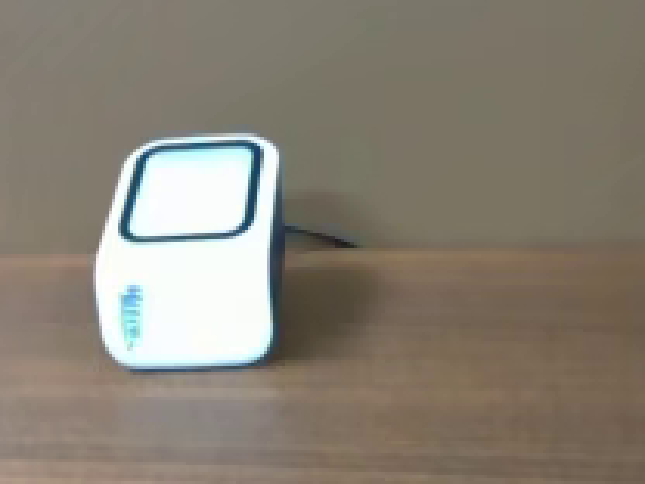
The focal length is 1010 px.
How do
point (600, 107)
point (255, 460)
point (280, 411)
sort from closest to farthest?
1. point (255, 460)
2. point (280, 411)
3. point (600, 107)

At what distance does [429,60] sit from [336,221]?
0.391 ft

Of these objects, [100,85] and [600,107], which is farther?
[100,85]

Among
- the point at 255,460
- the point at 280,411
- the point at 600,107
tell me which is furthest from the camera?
the point at 600,107

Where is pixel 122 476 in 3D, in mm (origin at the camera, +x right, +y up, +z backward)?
(-86, -102, -439)

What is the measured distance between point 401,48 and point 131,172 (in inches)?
6.62

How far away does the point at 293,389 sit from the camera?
494 millimetres

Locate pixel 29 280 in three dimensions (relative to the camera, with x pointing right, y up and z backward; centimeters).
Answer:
(-18.4, -2.5, -64.6)

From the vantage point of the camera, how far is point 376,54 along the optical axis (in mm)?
586

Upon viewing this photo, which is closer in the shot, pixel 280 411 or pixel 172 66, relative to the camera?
pixel 280 411

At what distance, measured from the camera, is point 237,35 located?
597mm

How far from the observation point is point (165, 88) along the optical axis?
2.032ft

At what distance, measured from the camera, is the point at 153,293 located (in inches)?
19.82

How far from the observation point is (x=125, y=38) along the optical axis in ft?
2.00

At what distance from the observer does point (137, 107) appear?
0.63 metres

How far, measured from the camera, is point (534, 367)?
1.605 ft

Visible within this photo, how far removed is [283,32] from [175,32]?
65mm

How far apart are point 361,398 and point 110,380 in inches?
5.25

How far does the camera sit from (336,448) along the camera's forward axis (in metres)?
0.44

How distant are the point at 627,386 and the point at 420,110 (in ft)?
0.70

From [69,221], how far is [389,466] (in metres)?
0.33

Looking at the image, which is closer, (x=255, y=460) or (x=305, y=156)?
(x=255, y=460)

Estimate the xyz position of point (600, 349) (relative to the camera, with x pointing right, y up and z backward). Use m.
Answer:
(0.140, -0.054, -0.499)
